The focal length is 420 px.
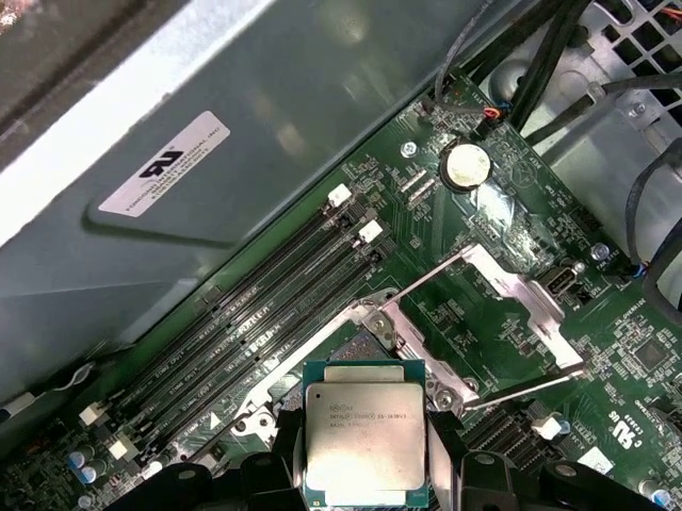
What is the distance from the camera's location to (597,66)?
0.692 feet

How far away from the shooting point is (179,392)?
0.201 m

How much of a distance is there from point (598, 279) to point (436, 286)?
76 millimetres

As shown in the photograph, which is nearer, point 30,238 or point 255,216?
point 30,238

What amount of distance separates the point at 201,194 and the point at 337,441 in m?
0.096

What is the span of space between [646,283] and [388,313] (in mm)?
110

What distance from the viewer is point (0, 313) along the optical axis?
0.093 m

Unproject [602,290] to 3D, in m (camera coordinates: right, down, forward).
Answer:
(0.122, 0.013, 0.195)

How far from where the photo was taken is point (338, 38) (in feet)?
0.319

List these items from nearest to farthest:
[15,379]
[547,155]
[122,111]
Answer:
[122,111] → [15,379] → [547,155]

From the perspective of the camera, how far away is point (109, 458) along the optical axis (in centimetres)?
20.2

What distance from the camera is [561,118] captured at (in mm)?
210

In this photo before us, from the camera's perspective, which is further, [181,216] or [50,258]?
[181,216]

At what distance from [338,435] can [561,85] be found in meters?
0.200

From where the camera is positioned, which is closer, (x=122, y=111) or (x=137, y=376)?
(x=122, y=111)

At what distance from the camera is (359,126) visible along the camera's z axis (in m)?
0.182

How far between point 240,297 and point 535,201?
14.6 centimetres

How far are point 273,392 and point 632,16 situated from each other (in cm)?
23.2

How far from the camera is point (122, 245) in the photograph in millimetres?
106

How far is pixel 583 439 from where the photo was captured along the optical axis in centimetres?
19.5

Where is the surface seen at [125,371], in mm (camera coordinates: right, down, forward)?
(-104, 53, 202)

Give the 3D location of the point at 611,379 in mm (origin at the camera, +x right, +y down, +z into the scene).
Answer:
(126, 55, 195)

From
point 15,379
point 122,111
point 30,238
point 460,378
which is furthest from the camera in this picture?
point 460,378
